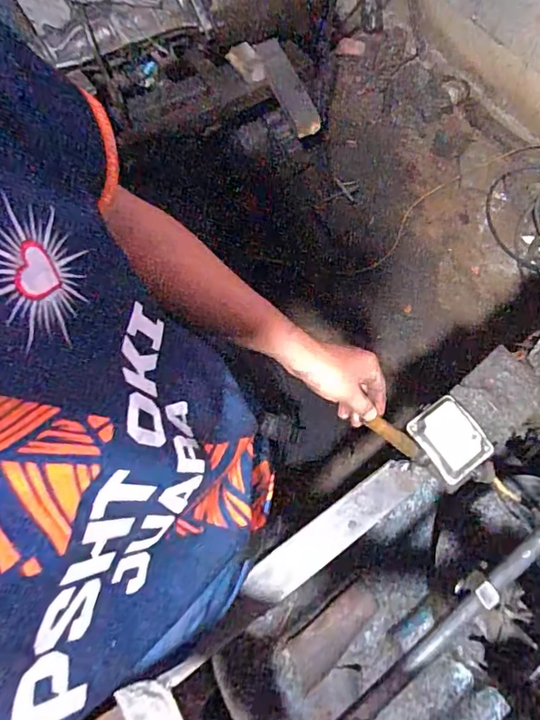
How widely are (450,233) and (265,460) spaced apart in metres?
1.293

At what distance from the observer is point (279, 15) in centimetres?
96.3

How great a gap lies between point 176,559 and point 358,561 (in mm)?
661

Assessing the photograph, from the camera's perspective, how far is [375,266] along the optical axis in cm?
152.2

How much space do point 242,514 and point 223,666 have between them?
0.635 m

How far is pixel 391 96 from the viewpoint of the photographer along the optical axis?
1705mm

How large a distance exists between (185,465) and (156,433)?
3.5cm

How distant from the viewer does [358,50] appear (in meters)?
1.838

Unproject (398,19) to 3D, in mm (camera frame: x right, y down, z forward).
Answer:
(515, -1372, 1715)

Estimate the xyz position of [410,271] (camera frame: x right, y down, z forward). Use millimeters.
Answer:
(467, -296, 1501)

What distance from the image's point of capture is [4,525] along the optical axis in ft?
0.776

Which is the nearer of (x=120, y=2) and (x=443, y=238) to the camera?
(x=120, y=2)

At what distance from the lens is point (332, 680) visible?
0.926m

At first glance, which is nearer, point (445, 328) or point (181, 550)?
point (181, 550)

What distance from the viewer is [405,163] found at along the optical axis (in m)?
1.607

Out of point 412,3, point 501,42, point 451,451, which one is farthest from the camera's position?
point 412,3

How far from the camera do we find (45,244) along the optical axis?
245 millimetres

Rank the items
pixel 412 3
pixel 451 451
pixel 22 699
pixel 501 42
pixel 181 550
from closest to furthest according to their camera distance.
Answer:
pixel 22 699 < pixel 181 550 < pixel 451 451 < pixel 501 42 < pixel 412 3

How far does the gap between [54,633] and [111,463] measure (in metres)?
0.089

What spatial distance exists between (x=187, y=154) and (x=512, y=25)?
44.69 inches

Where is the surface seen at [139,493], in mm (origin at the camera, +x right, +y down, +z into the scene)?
(-72, 74, 311)

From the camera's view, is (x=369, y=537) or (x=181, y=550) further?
(x=369, y=537)

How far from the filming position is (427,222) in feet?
5.059
